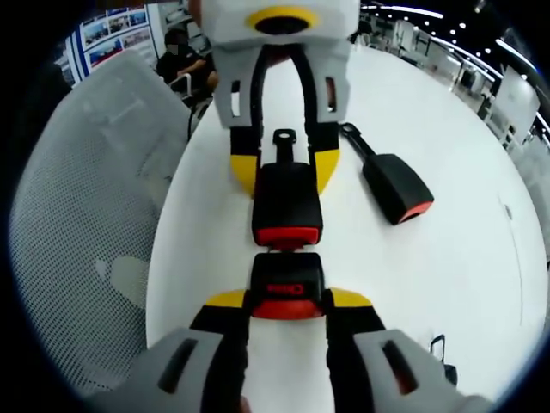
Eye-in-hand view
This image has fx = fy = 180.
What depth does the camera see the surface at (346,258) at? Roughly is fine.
14 centimeters
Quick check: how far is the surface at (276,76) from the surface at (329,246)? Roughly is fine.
41 centimeters
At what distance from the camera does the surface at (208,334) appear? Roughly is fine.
6 centimeters
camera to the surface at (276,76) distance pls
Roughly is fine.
35 centimeters
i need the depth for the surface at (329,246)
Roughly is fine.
14 centimeters
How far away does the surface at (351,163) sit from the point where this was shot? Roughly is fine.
19 centimeters
